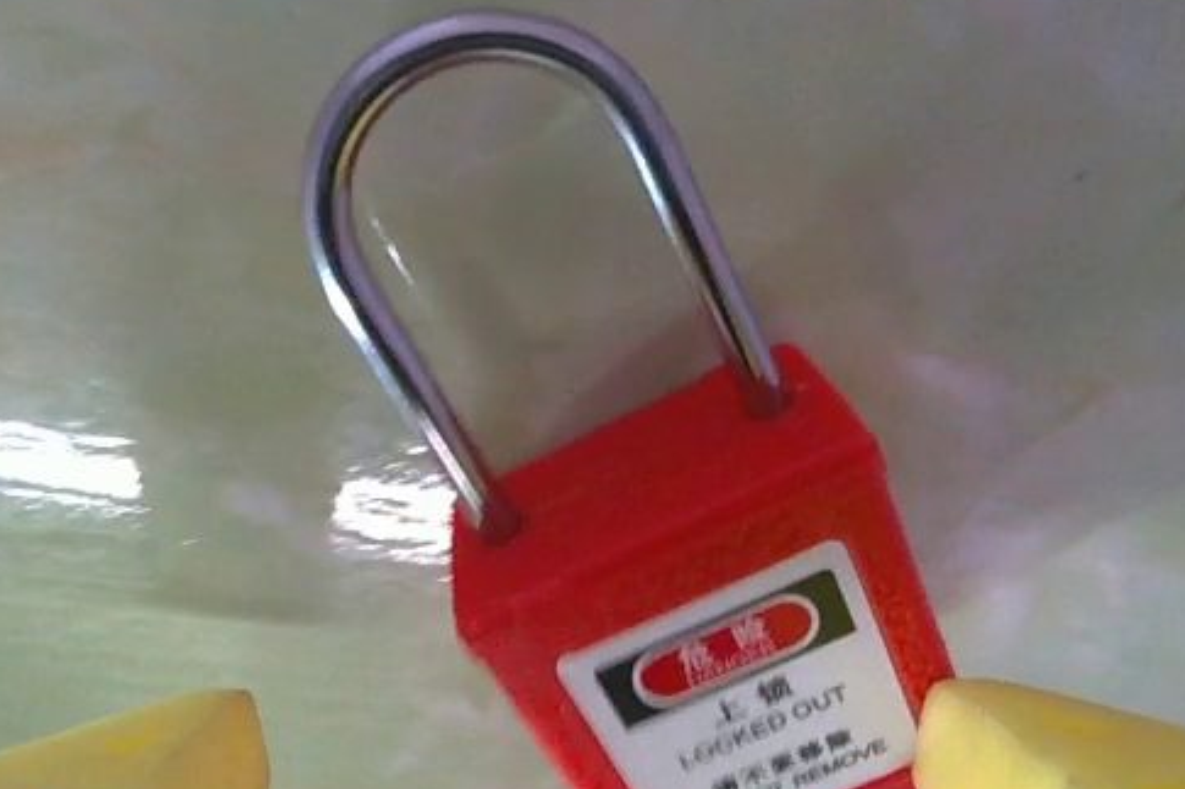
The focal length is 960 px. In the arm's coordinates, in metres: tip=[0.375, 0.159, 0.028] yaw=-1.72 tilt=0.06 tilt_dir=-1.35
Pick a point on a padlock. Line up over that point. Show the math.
Padlock: pixel (690, 597)
Spot straight below the gripper: (598, 728)
Gap right in the picture ≈ 0.008 m
Gap up in the picture ≈ 0.017 m
Picture right, in the arm's axes = (cos(yaw), sin(yaw)) = (cos(-1.72), sin(-1.72)) = (-0.149, -0.989)
Picture up, in the arm's axes = (-sin(yaw), cos(yaw)) = (0.989, -0.149)
Move = gap right × picture right + gap up × picture up = 0.008 × (-0.149, -0.989) + 0.017 × (0.989, -0.149) = (0.016, -0.010) m
Target = tip + move = (0.375, 0.159) + (0.016, -0.010) = (0.391, 0.149) m
Length of the move = √(0.016² + (-0.010)²) = 0.019 m
Lined up before moving (within 0.02 m)? 0.019 < 0.02, so yes
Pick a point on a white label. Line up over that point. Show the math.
White label: pixel (751, 707)
Spot straight below the gripper: (598, 728)
Gap right in the picture ≈ 0.015 m
Gap up in the picture ≈ 0.004 m
Picture right, in the arm's axes = (cos(yaw), sin(yaw)) = (cos(-1.72), sin(-1.72)) = (-0.149, -0.989)
Picture up, in the arm's axes = (-sin(yaw), cos(yaw)) = (0.989, -0.149)
Move = gap right × picture right + gap up × picture up = 0.015 × (-0.149, -0.989) + 0.004 × (0.989, -0.149) = (0.002, -0.015) m
Target = tip + move = (0.375, 0.159) + (0.002, -0.015) = (0.377, 0.144) m
Length of the move = √(0.002² + (-0.015)²) = 0.015 m
Lined up before moving (within 0.02 m)? 0.015 < 0.02, so yes
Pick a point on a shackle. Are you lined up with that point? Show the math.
Shackle: pixel (463, 37)
Spot straight below the gripper: (598, 728)
Gap right in the picture ≈ -0.009 m
Gap up in the picture ≈ 0.063 m
Picture right, in the arm's axes = (cos(yaw), sin(yaw)) = (cos(-1.72), sin(-1.72)) = (-0.149, -0.989)
Picture up, in the arm's axes = (-sin(yaw), cos(yaw)) = (0.989, -0.149)
Move = gap right × picture right + gap up × picture up = -0.009 × (-0.149, -0.989) + 0.063 × (0.989, -0.149) = (0.064, 0.000) m
Target = tip + move = (0.375, 0.159) + (0.064, 0.000) = (0.439, 0.159) m
Length of the move = √(0.064² + 0.000²) = 0.064 m
Lined up (within 0.02 m)? 0.064 ≥ 0.02, so no
